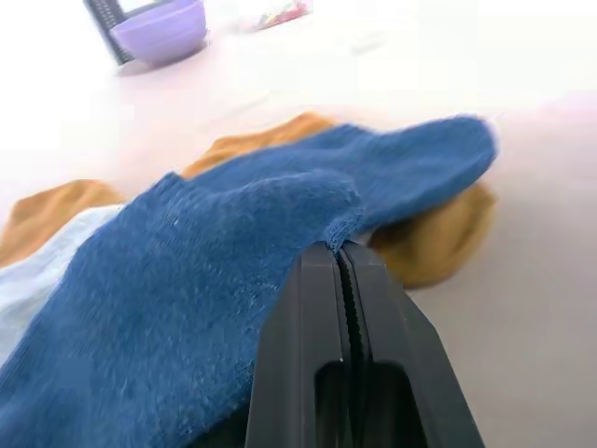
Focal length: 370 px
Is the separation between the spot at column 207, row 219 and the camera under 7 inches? yes
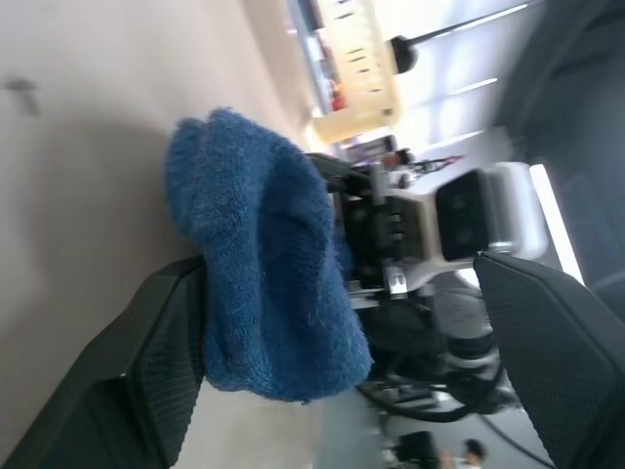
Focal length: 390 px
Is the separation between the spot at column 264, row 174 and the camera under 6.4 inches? yes
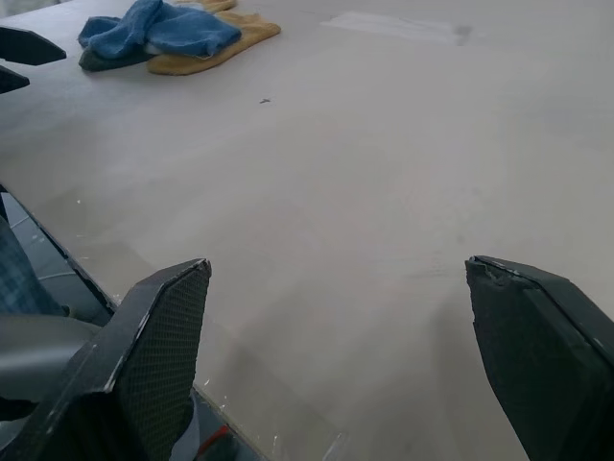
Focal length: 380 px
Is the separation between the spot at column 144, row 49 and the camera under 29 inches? yes
